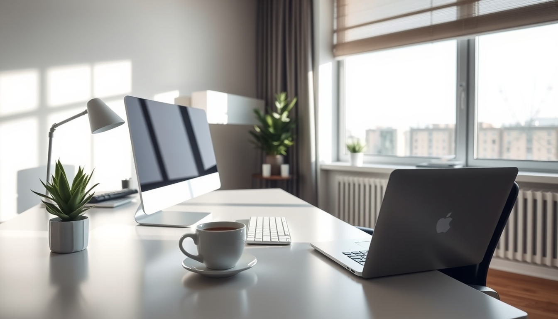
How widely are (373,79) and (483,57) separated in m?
0.91

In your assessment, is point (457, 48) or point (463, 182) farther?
point (457, 48)

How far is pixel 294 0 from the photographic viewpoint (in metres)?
3.55

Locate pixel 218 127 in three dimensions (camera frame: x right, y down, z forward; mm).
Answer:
(-541, -282, 3502)

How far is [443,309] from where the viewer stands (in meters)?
0.65

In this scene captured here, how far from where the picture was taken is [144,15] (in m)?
2.90

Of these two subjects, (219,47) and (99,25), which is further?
(219,47)

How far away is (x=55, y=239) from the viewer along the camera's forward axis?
0.96 m

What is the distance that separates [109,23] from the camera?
2.66 metres

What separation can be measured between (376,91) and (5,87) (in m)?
2.75

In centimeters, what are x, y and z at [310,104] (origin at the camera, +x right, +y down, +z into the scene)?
(28, -48, 347)

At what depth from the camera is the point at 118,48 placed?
2713 millimetres

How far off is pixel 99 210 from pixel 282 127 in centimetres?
210

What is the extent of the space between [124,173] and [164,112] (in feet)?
5.52

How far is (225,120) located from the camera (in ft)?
10.4

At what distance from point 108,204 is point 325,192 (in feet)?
7.58

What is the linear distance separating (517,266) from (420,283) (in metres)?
2.35

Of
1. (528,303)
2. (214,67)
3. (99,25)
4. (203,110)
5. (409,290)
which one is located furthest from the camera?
(214,67)

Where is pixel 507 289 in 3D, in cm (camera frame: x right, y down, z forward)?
(138, 78, 237)

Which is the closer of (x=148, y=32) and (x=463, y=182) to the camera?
(x=463, y=182)

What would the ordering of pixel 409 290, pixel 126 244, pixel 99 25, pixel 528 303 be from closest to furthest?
pixel 409 290
pixel 126 244
pixel 528 303
pixel 99 25

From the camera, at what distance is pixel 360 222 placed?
336 cm

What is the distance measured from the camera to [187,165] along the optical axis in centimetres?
140
